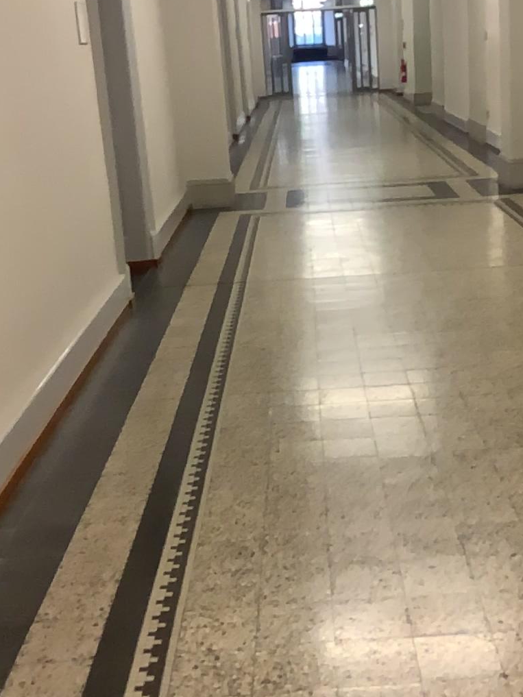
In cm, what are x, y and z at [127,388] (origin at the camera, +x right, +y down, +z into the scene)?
(-59, 18, 491)

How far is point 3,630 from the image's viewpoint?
2.99 metres

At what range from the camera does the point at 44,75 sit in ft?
16.0

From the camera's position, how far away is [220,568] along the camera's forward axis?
323 cm

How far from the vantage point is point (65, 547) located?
3.43 meters

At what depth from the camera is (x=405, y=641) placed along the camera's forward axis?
9.11ft

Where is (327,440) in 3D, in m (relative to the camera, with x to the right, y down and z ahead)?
(0.25, 0.35, 4.13)

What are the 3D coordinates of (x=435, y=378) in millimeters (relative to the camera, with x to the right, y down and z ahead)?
(758, 131, 4707)

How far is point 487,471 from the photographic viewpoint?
3745 millimetres

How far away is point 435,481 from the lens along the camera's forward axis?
3.70m

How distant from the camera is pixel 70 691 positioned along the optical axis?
106 inches

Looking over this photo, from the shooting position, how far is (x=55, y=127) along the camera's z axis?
499 centimetres
